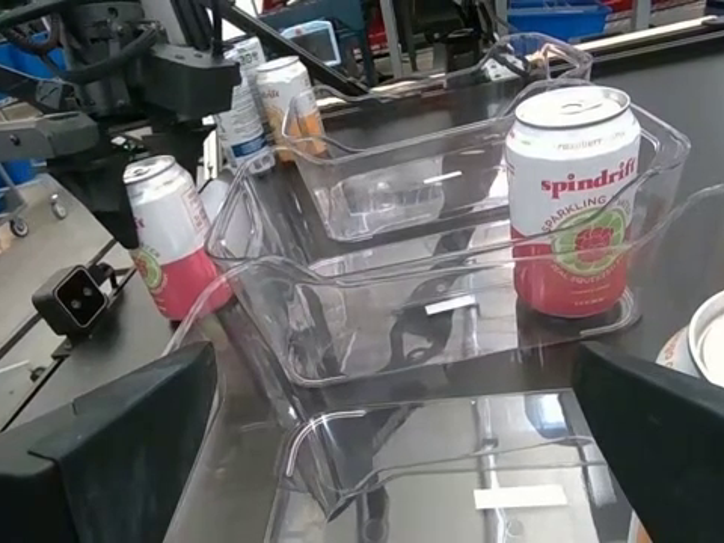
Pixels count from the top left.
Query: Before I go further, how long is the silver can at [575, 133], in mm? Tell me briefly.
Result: The object referred to as the silver can at [575, 133] is roughly 129 millimetres long.
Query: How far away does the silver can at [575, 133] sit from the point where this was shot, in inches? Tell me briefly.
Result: The distance between the lens and the silver can at [575, 133] is 9.2 inches.
